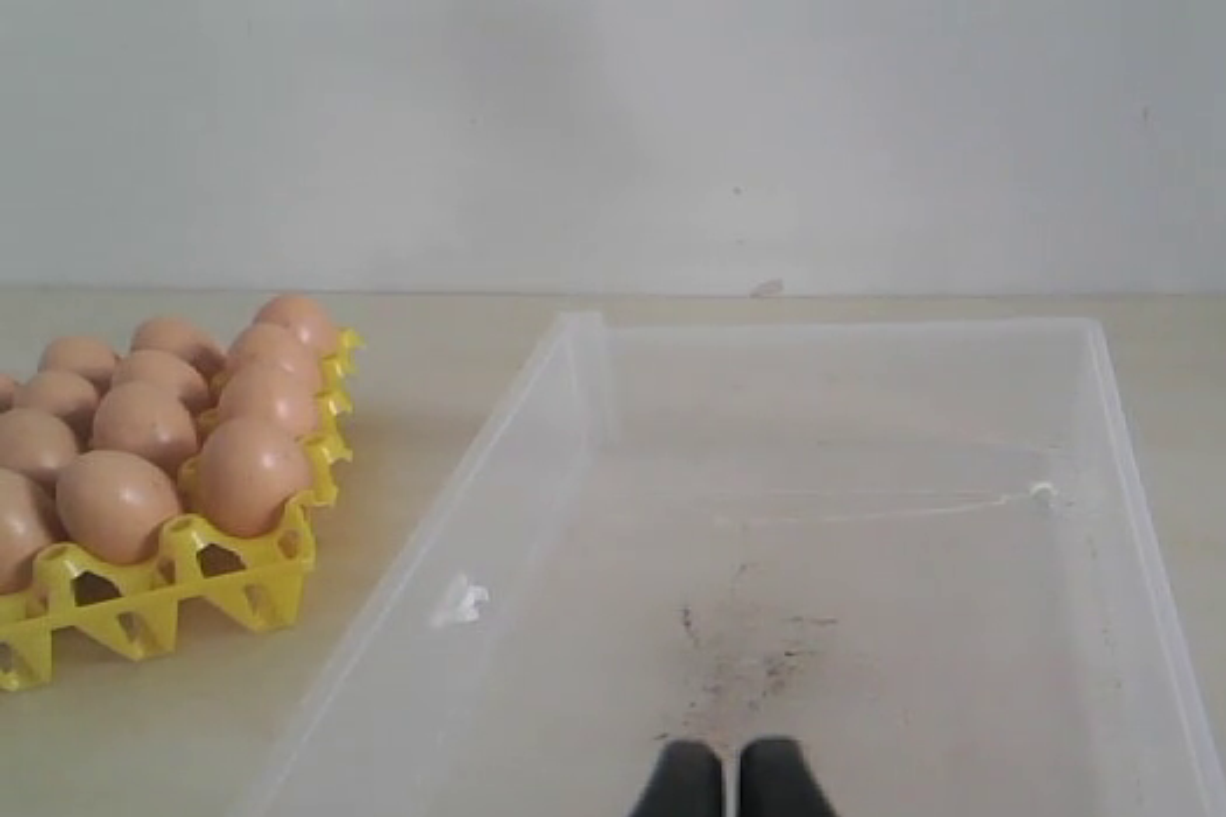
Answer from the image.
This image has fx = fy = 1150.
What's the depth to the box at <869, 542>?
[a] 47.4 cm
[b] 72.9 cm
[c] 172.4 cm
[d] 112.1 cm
[a] 47.4 cm

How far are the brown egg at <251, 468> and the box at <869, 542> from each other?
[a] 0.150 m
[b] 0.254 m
[b] 0.254 m

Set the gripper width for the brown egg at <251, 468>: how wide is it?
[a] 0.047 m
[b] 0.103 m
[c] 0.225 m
[a] 0.047 m

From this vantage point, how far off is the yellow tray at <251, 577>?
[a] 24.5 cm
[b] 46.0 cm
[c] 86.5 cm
[b] 46.0 cm

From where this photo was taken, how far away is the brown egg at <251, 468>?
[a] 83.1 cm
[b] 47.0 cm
[b] 47.0 cm

